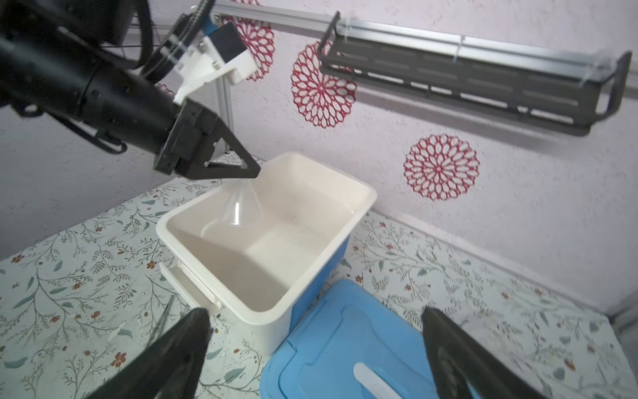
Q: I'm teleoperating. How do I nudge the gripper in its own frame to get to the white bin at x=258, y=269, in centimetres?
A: left by 12.2, down by 26.5 and forward by 30.1
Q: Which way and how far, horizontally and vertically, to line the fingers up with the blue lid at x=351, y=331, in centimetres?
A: right by 6.4 and down by 29.2
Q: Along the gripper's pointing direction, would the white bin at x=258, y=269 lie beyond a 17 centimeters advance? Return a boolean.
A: True
